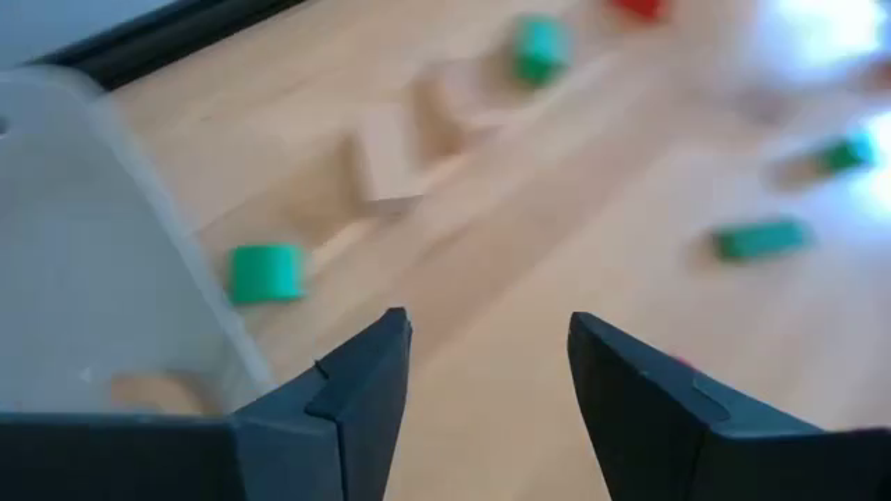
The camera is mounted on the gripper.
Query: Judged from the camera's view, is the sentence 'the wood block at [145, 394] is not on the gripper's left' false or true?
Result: False
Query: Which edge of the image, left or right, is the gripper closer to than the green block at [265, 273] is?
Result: Right
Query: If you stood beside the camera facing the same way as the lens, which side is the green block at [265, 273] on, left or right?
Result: Left
